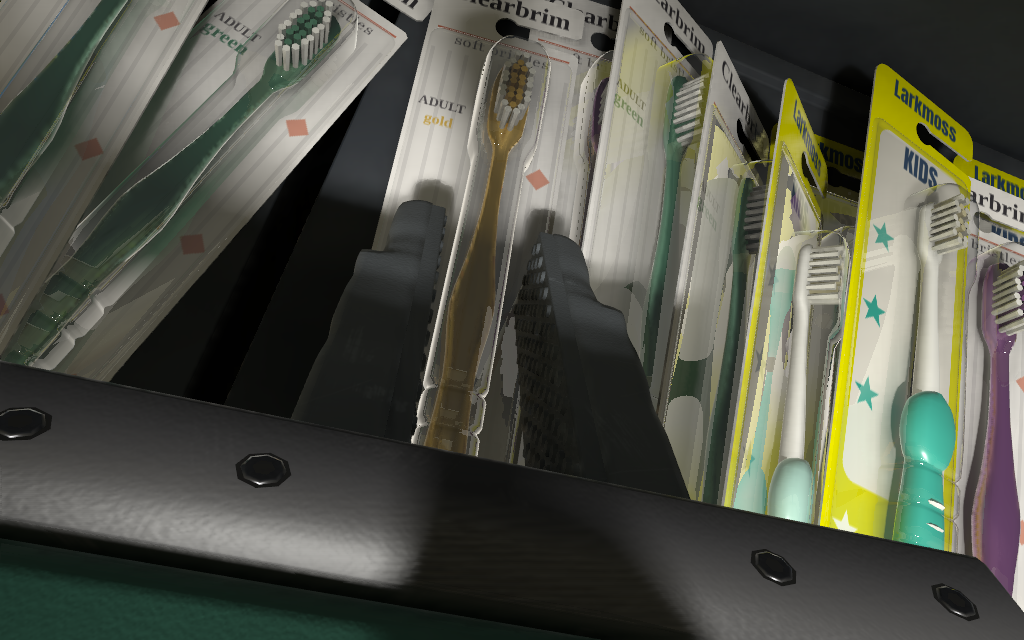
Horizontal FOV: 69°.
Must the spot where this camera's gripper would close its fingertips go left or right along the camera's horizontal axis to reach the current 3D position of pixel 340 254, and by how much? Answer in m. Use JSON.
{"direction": "left", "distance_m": 0.040}

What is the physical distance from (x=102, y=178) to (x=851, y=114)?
247mm

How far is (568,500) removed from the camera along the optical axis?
0.075 m

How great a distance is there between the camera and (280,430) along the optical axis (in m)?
0.072

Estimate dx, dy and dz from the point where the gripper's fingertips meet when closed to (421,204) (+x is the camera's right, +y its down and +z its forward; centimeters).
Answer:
(-1.3, -1.3, -1.2)

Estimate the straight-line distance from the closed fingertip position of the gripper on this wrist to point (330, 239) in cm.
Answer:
4.9

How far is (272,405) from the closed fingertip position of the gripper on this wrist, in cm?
6.4

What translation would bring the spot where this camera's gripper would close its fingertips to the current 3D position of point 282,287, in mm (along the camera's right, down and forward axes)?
(-54, 6, 13)

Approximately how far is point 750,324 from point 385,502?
0.461 feet

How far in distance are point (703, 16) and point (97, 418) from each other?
10.08 inches

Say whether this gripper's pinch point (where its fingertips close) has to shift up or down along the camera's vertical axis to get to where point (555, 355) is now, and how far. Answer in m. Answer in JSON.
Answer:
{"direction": "down", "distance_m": 0.021}

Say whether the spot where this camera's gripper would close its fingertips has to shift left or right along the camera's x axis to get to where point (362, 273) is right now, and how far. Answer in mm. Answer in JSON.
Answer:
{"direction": "left", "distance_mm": 19}

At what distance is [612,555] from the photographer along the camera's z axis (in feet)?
0.227

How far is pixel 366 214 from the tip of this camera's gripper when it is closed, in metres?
0.046

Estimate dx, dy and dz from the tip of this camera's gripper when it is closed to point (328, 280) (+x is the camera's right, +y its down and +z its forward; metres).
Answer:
(-0.043, 0.004, 0.017)

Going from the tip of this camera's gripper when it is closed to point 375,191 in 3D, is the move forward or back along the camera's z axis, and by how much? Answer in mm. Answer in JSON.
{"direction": "forward", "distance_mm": 30}

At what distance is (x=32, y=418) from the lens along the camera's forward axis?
64 millimetres

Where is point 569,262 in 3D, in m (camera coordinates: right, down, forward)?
(0.013, -0.013, 0.166)

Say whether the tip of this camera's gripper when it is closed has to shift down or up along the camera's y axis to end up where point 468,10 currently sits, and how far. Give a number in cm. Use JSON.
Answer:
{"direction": "up", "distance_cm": 8.7}

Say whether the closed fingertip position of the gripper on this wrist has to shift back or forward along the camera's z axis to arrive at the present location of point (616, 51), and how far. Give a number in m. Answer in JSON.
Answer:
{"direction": "forward", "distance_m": 0.033}
